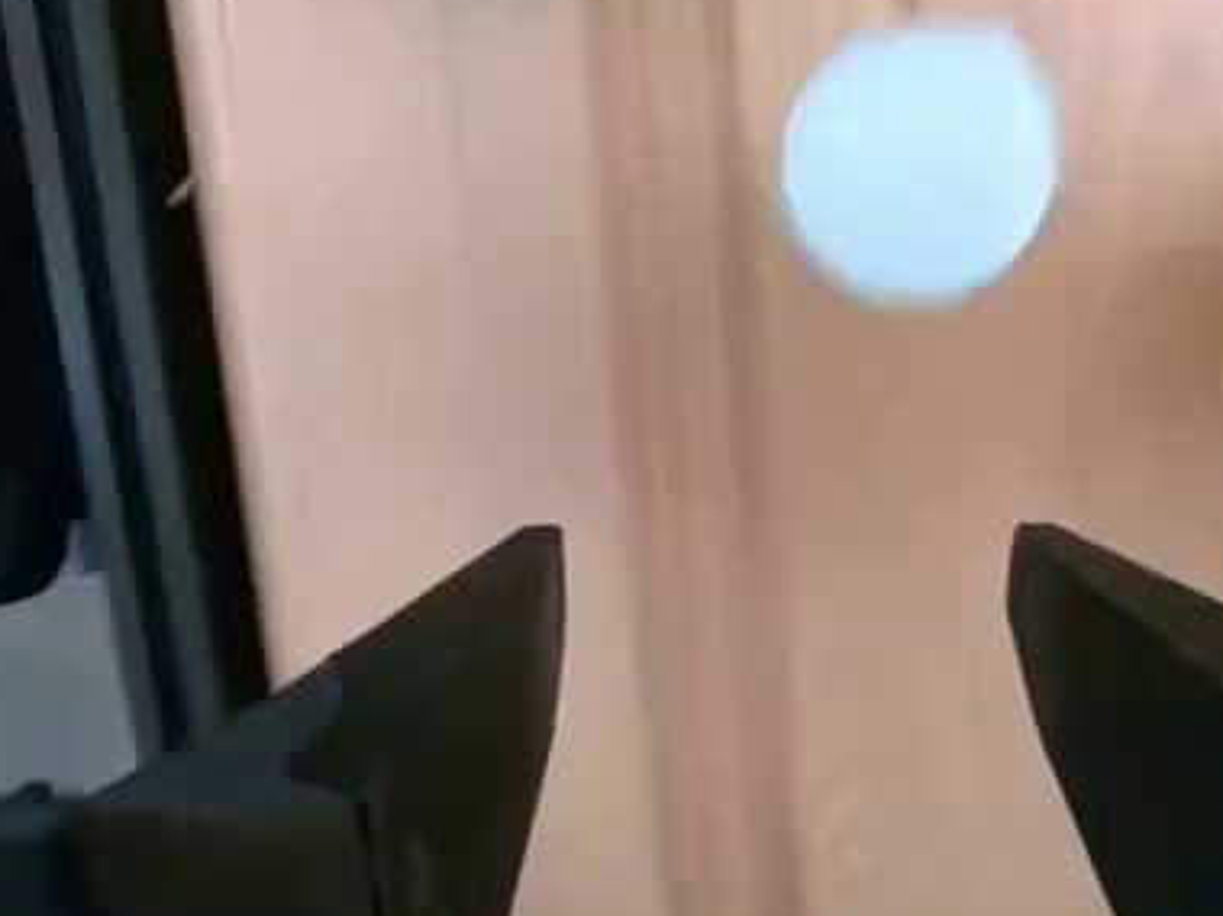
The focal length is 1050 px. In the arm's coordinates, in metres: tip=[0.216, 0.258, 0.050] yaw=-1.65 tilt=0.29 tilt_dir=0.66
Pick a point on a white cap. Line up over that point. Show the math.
White cap: at (921, 140)
Going straight down, the gripper lands at: (840, 469)
Gap right in the image: about 0.010 m
Gap up in the image: about 0.045 m
Image right, in the arm's axes = (cos(yaw), sin(yaw)) = (cos(-1.65), sin(-1.65)) = (-0.079, -0.997)
Image up, in the arm's axes = (-sin(yaw), cos(yaw)) = (0.997, -0.079)
Move = gap right * image right + gap up * image up = 0.010 * (-0.079, -0.997) + 0.045 * (0.997, -0.079) = (0.044, -0.014) m
Target = tip + move = (0.216, 0.258) + (0.044, -0.014) = (0.260, 0.244) m
Distance to move = sqrt(0.044^2 + (-0.014)^2) = 0.046 m
Lined up already (within 0.02 m)? 0.046 >= 0.02, so no
